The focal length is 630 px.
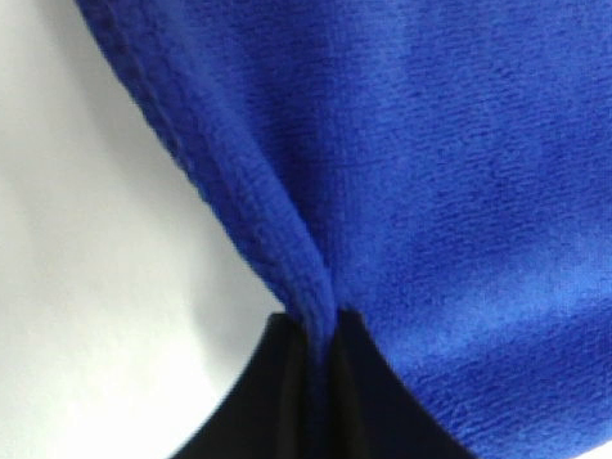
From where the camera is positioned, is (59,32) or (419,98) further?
(419,98)

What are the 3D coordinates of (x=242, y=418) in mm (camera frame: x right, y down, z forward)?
(-8, 24, 83)

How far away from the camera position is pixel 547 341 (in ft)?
0.547

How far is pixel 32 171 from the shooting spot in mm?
120

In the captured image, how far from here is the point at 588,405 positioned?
169mm

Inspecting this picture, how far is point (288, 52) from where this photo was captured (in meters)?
0.124

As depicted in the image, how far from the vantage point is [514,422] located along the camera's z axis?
6.40 inches

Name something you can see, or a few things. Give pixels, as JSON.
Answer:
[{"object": "hem", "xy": [289, 260]}]

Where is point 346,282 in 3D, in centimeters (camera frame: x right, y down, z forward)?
(0.9, 1.1, 13.8)

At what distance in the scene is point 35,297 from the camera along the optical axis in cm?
13.0

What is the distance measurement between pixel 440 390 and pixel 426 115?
0.218ft

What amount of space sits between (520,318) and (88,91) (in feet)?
0.379

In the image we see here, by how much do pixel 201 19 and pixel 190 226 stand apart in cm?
4.3

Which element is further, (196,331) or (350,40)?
(196,331)

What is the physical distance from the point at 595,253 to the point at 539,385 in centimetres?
3.7

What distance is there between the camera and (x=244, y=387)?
9.1 centimetres

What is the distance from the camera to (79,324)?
0.135 meters

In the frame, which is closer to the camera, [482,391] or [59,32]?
[59,32]
